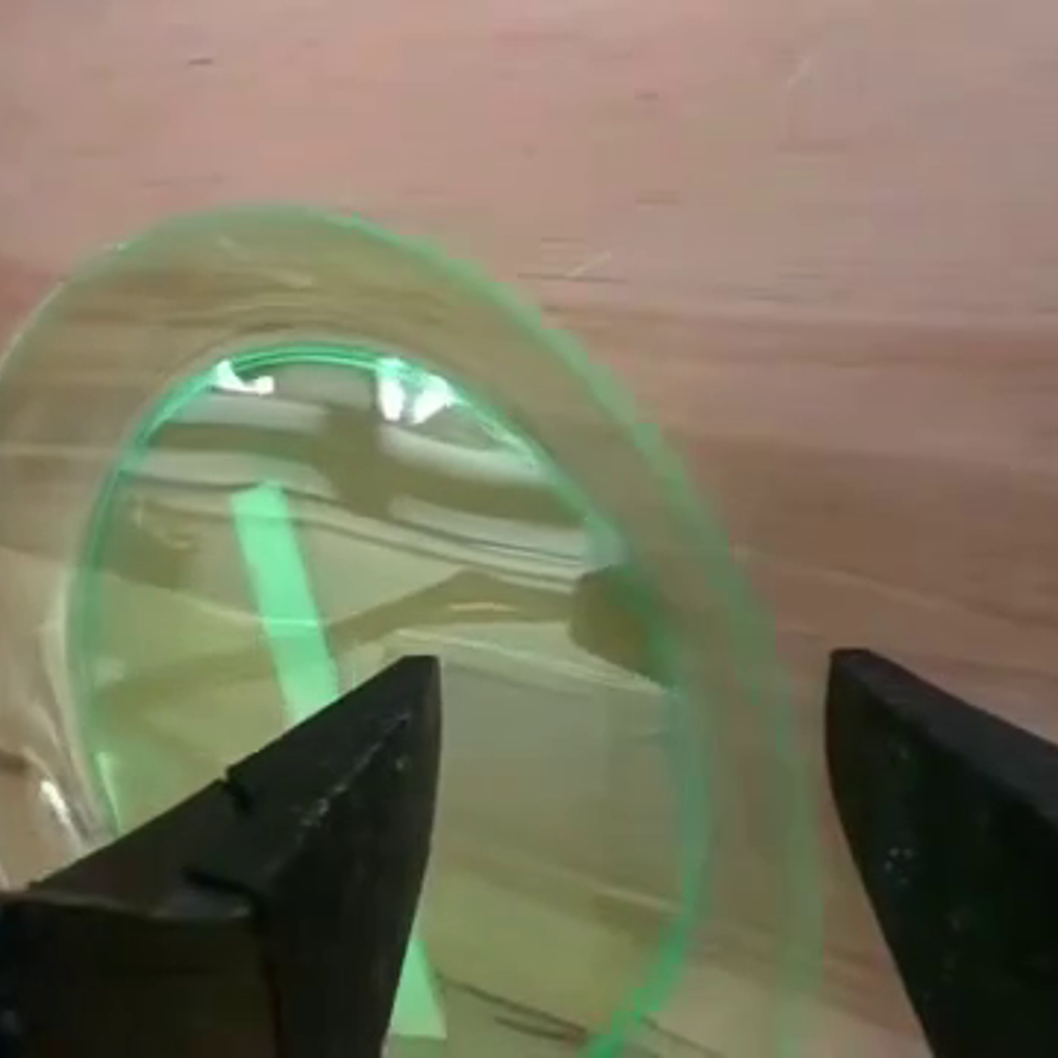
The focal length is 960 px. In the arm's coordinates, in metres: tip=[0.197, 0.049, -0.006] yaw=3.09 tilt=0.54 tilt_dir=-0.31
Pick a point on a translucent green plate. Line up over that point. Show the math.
Translucent green plate: pixel (315, 474)
Spot straight below the gripper: (691, 662)
Error right in the picture ≈ -0.058 m
Error up in the picture ≈ 0.019 m
Picture right, in the arm's axes = (cos(yaw), sin(yaw)) = (cos(3.09), sin(3.09)) = (-0.999, 0.052)
Picture up, in the arm's axes = (-sin(yaw), cos(yaw)) = (-0.052, -0.999)
Move = error right × picture right + error up × picture up = -0.058 × (-0.999, 0.052) + 0.019 × (-0.052, -0.999) = (0.057, -0.022) m
Goal = tip + move = (0.197, 0.049) + (0.057, -0.022) = (0.254, 0.027) m
Length of the move = √(0.057² + (-0.022)²) = 0.061 m
Already lined up (within 0.02 m)? 0.061 ≥ 0.02, so no
